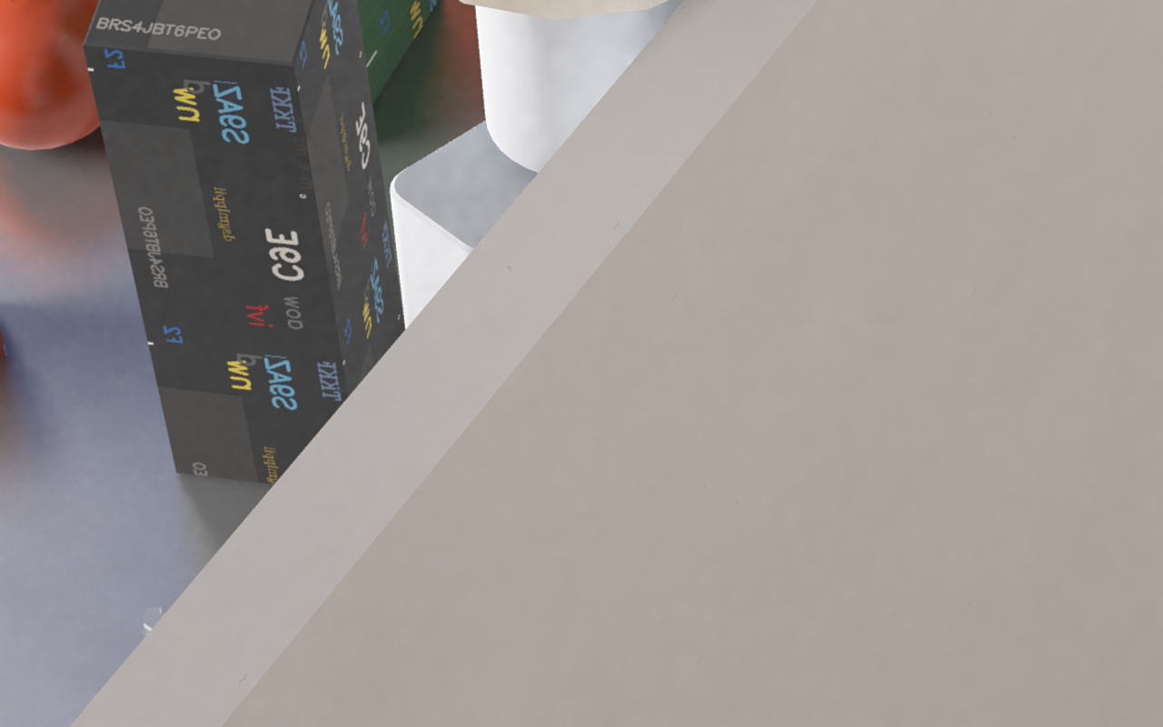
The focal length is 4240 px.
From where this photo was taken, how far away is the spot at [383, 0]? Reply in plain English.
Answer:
The spot at [383, 0] appears at a camera distance of 5.0 feet.
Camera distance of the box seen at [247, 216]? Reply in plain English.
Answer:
The depth of the box seen at [247, 216] is 4.3 feet.
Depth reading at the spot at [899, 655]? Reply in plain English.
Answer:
In camera coordinates, the spot at [899, 655] has a depth of 3.0 feet.
